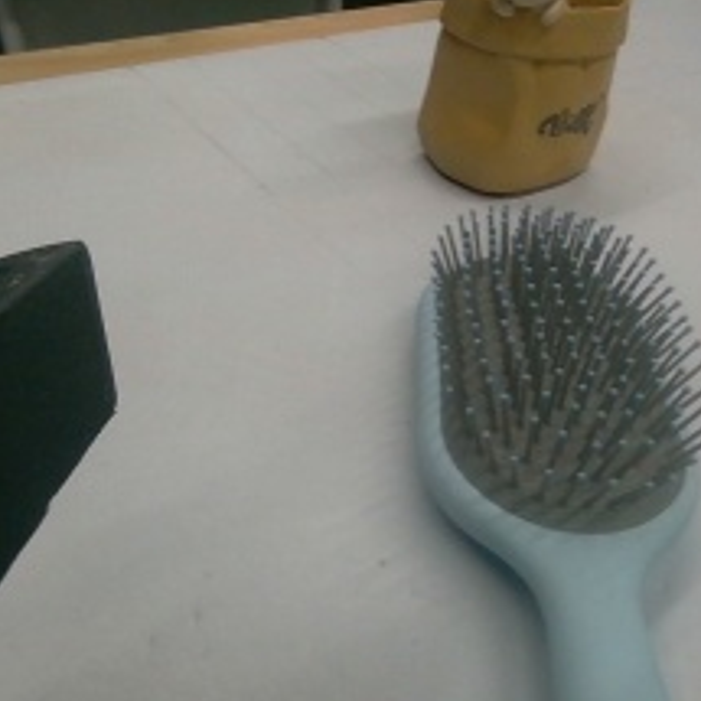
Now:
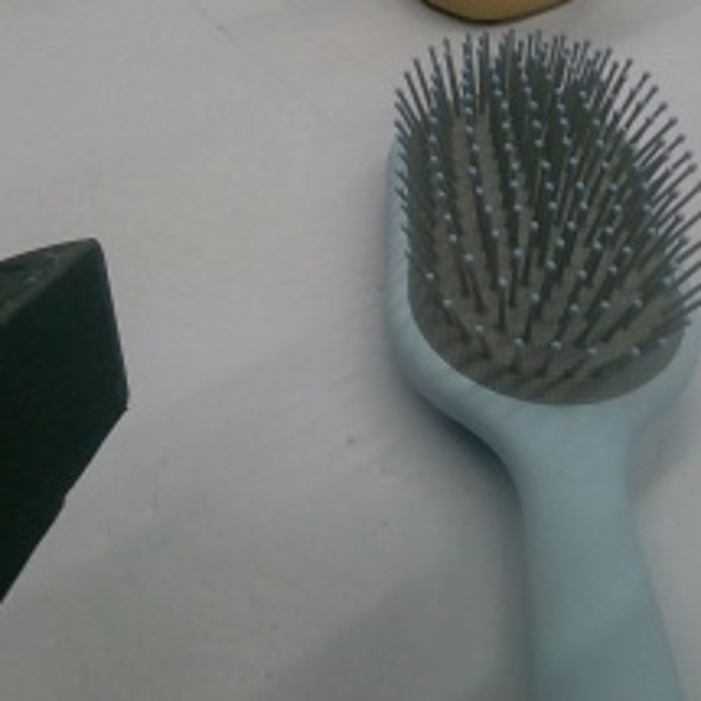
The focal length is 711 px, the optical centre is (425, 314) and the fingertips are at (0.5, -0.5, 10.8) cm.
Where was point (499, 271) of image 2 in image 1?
[525, 410]
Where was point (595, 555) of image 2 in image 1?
[619, 676]
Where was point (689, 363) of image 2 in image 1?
[692, 501]
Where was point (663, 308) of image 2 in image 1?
[667, 449]
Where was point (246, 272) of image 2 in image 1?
[284, 402]
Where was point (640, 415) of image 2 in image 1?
[653, 545]
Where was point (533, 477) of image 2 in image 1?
[557, 601]
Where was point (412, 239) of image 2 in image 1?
[445, 378]
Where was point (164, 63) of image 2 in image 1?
[211, 213]
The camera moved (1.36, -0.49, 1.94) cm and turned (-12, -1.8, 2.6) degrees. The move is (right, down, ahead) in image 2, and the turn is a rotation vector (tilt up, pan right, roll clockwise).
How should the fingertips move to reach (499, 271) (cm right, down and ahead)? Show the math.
Match in image 1: (525, 410)
Lens distortion: small
Without the rotation = (525, 410) rotated by (12, 1.8, -2.6) degrees = (548, 255)
Shift in x = 548 - 499 = 49 px
Pixels from centre = 548 - 425 = 123 px
Depth = (focal length * move right - pixels from centre * move ahead) / shift = (711 * 1.36 - 123 * 1.94) / 49 = (966.96 - 238.62) / 49 = 728.34 / 49 = 14.9 cm
Right of the camera = (x - centre x) * depth / focal length = (499 - 425) * 14.9 / 711 = 1.6 cm
Down from the camera = (y - centre y) * depth / focal length = (271 - 314) * 14.9 / 711 = -0.9 cm
Offset = (right, down, depth) - fingertips = (1.6, -0.9, 14.9) - (0.5, -0.5, 10.8) = (1.1, -0.4, 4.1) cm
Is that point where the fingertips would close? no
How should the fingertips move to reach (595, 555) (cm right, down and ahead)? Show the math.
Match in image 1: (619, 676)
Lens distortion: small
Without the rotation = (619, 676) rotated by (12, 1.8, -2.6) degrees = (639, 498)
Shift in y = 498 - 555 = -57 px
Pixels from centre = 498 - 314 = 184 px
Depth = (focal length * move down - pixels from centre * move ahead) / shift = (711 * (-0.49) - 184 * 1.94) / (-57) = (-348.39 - 356.96) / (-57) = -705.35 / (-57) = 12.4 cm
Right of the camera = (x - centre x) * depth / focal length = (595 - 425) * 12.4 / 711 = 3.0 cm
Down from the camera = (y - centre y) * depth / focal length = (555 - 314) * 12.4 / 711 = 4.2 cm
Offset = (right, down, depth) - fingertips = (3.0, 4.2, 12.4) - (0.5, -0.5, 10.8) = (2.5, 4.7, 1.6) cm
Is that point where the fingertips would close? no
